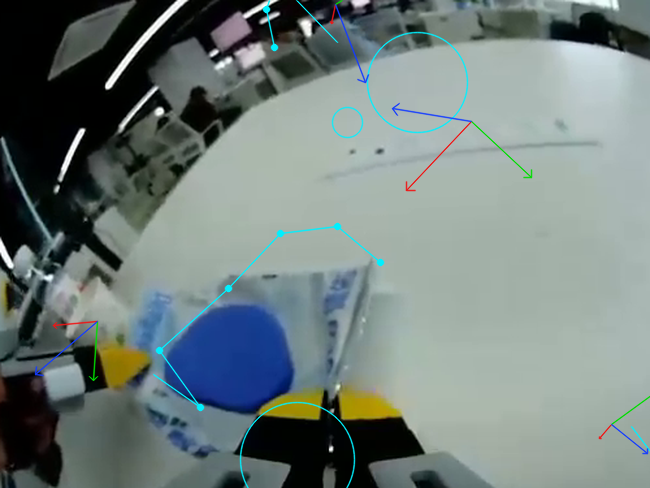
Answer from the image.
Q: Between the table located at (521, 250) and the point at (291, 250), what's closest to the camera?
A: the table located at (521, 250)
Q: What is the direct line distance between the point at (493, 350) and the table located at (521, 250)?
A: approx 0.065 m
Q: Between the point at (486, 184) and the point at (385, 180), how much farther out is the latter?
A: Approximately 0.054 m.
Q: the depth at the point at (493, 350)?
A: Maybe 0.107 m.
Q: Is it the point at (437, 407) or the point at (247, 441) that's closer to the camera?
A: The point at (247, 441) is in front.
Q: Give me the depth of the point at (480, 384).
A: Roughly 0.100 m.
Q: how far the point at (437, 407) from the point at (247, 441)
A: Roughly 0.085 m.
